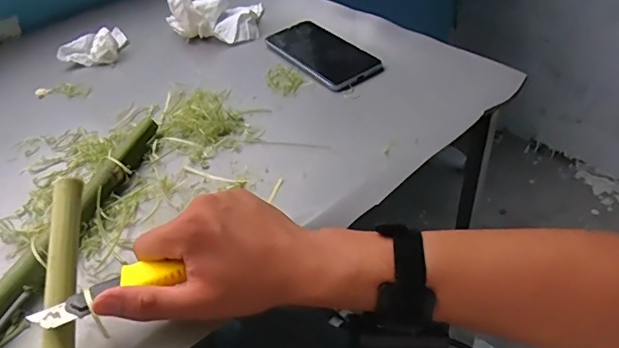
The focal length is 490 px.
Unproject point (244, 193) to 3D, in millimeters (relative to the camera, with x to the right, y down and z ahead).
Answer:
(-49, 15, 368)

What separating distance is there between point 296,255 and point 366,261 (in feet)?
0.153

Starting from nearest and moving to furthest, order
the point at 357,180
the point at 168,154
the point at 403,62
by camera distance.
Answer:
the point at 357,180 → the point at 168,154 → the point at 403,62

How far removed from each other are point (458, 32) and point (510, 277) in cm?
157.6

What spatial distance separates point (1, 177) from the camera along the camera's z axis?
1.641 feet

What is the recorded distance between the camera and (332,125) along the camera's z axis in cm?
50.5

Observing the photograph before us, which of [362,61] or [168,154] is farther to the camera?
[362,61]

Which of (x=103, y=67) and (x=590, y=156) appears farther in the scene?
(x=590, y=156)

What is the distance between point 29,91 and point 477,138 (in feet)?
1.858

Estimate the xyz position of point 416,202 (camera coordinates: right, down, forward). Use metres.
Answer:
(0.331, 0.087, 1.504)

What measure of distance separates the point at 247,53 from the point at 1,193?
32.7cm

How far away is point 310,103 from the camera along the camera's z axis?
0.539 m

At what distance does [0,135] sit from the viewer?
22.04 inches

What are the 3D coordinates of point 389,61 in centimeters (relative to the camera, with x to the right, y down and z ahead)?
(9.5, -13.3, 58.0)

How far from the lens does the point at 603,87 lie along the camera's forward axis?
1483mm

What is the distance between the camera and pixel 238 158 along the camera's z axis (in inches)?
19.17

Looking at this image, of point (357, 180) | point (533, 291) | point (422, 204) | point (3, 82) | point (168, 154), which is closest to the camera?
point (533, 291)

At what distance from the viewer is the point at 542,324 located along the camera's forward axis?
0.311 meters

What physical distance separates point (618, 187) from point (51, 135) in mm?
1671

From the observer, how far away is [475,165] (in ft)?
2.024

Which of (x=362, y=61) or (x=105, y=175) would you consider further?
(x=362, y=61)

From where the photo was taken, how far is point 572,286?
306mm

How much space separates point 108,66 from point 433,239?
51.9 cm
